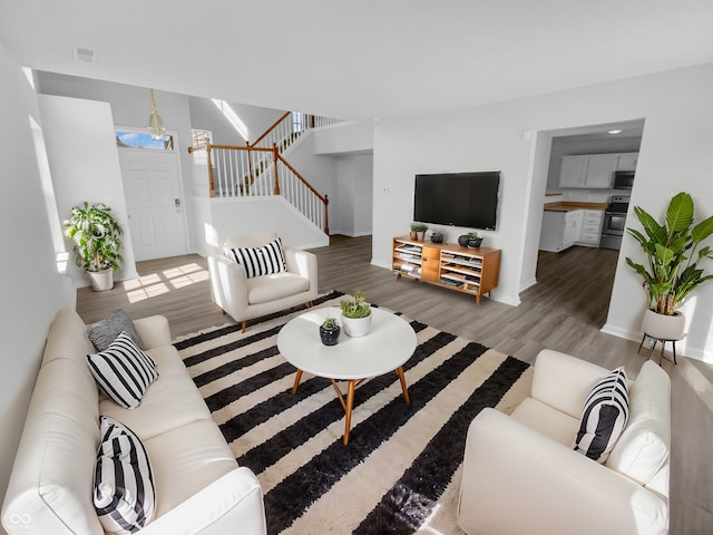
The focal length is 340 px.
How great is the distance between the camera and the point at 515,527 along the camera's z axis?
124cm

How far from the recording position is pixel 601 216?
6.98m

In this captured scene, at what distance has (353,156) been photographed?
8.23 metres

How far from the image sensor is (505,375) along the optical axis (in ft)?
8.61

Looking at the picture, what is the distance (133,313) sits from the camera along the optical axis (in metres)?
3.82

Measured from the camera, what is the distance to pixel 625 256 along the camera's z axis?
3.25 metres

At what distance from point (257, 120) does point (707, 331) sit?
8.29 m

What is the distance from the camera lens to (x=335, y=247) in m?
7.23

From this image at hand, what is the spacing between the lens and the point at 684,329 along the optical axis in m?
2.96

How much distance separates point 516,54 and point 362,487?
2.96 m

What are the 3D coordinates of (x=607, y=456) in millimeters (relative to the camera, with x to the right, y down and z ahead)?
(886, 666, 1197)

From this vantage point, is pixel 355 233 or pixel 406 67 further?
pixel 355 233

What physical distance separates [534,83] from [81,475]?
398 centimetres

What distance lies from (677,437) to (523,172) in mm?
2750

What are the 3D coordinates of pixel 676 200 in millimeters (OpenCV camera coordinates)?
(2547, -536, 2699)

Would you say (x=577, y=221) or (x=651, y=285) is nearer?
(x=651, y=285)

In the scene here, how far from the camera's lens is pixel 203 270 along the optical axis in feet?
18.3

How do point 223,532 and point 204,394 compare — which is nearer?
point 223,532

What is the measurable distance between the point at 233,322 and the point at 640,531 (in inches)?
131

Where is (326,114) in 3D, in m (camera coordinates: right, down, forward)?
(-0.40, -2.10, 4.64)

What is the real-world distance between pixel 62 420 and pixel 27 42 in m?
2.57

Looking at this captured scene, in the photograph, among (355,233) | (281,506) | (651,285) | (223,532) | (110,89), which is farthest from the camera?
(355,233)

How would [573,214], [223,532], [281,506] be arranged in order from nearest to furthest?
1. [223,532]
2. [281,506]
3. [573,214]
